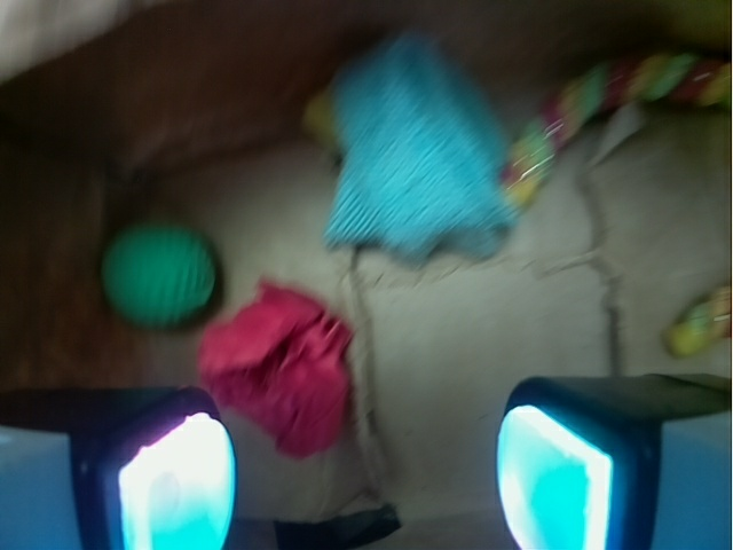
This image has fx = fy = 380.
The camera's distance to point (499,78) comes out to 153 millimetres.
The estimated depth of point (493,207) from the camera is 128 millimetres.
The depth of point (95,285) is 147 millimetres.
In camera coordinates, point (427,79) has a depth of 111 millimetres.
